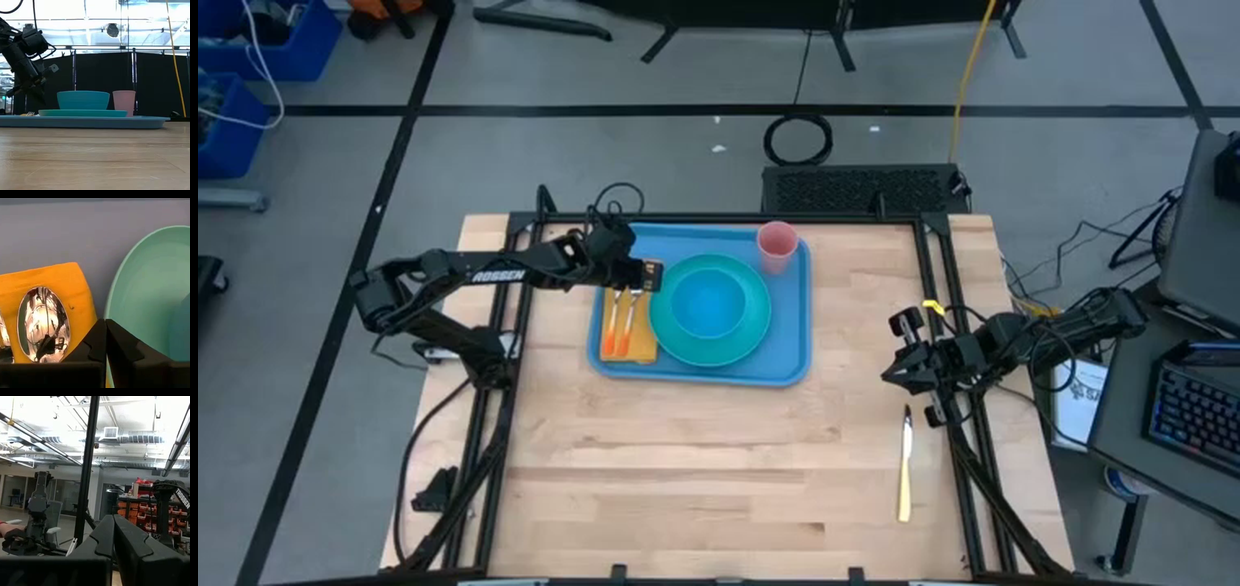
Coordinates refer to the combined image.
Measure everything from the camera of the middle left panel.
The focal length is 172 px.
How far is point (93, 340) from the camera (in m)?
0.076
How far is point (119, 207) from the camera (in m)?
0.212
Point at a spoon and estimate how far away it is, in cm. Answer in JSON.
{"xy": [42, 322], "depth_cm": 13.2}
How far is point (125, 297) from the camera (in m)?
0.178
